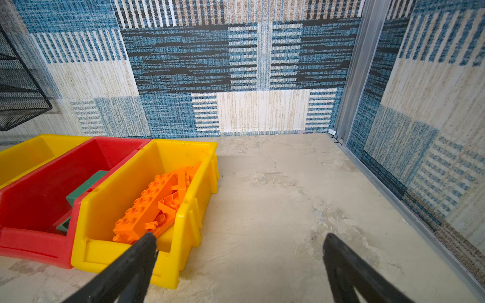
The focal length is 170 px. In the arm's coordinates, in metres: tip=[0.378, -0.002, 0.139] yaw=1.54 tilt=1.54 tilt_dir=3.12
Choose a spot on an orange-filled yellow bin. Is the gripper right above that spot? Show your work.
Orange-filled yellow bin: at (184, 143)
Where the gripper would land: below the image
Error right in the image ≈ -0.092 m
Error up in the image ≈ 0.197 m
Image right, in the arm's axes = (cos(yaw), sin(yaw)) = (cos(1.54), sin(1.54)) = (0.031, 1.000)
Image up, in the arm's axes = (-sin(yaw), cos(yaw)) = (-1.000, 0.031)
Move = error right * image right + error up * image up = -0.092 * (0.031, 1.000) + 0.197 * (-1.000, 0.031) = (-0.200, -0.086) m
Target = tip + move = (0.378, -0.002) + (-0.200, -0.086) = (0.178, -0.088) m
Distance to move = sqrt((-0.200)^2 + (-0.086)^2) = 0.218 m
Lined up (within 0.02 m)? 0.218 >= 0.02, so no
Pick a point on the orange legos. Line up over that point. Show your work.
Orange legos: at (146, 207)
Where the gripper would land: below the image
Error right in the image ≈ -0.120 m
Error up in the image ≈ 0.101 m
Image right, in the arm's axes = (cos(yaw), sin(yaw)) = (cos(1.54), sin(1.54)) = (0.031, 1.000)
Image up, in the arm's axes = (-sin(yaw), cos(yaw)) = (-1.000, 0.031)
Move = error right * image right + error up * image up = -0.120 * (0.031, 1.000) + 0.101 * (-1.000, 0.031) = (-0.105, -0.117) m
Target = tip + move = (0.378, -0.002) + (-0.105, -0.117) = (0.273, -0.119) m
Distance to move = sqrt((-0.105)^2 + (-0.117)^2) = 0.157 m
Already lined up (within 0.02 m)? 0.157 >= 0.02, so no
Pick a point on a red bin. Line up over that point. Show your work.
Red bin: at (39, 196)
Where the gripper would land: below the image
Error right in the image ≈ -0.278 m
Error up in the image ≈ 0.121 m
Image right, in the arm's axes = (cos(yaw), sin(yaw)) = (cos(1.54), sin(1.54)) = (0.031, 1.000)
Image up, in the arm's axes = (-sin(yaw), cos(yaw)) = (-1.000, 0.031)
Move = error right * image right + error up * image up = -0.278 * (0.031, 1.000) + 0.121 * (-1.000, 0.031) = (-0.130, -0.274) m
Target = tip + move = (0.378, -0.002) + (-0.130, -0.274) = (0.248, -0.276) m
Distance to move = sqrt((-0.130)^2 + (-0.274)^2) = 0.303 m
Already lined up (within 0.02 m)? 0.303 >= 0.02, so no
